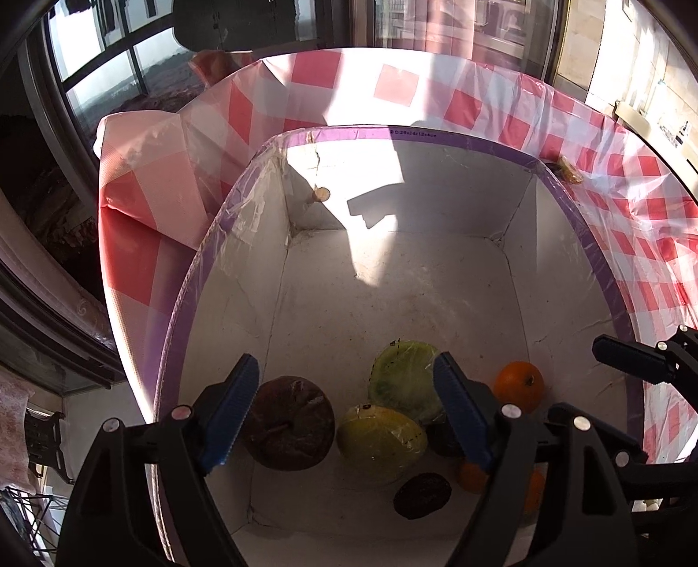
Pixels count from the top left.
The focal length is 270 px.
What's the depth to the point at [405, 306], in mm? Answer in a sentence.

The point at [405, 306] has a depth from the camera of 243 millimeters.

Compare the point at [301, 124] with the point at [276, 433]: which one is closer to the camera? Answer in a sentence.

In this photo, of the point at [301, 124] and the point at [276, 433], the one closer to the camera is the point at [276, 433].

What's the camera's distance to the point at [158, 146], in mm? Answer in a sentence.

From the viewpoint of this photo, the point at [158, 146] is 108 millimeters away.

How far off is the point at [301, 124] from the point at [158, 146], in mm? Answer in a sentence.

The straight-line distance between the point at [158, 146] and the point at [301, 124] is 235 millimeters.

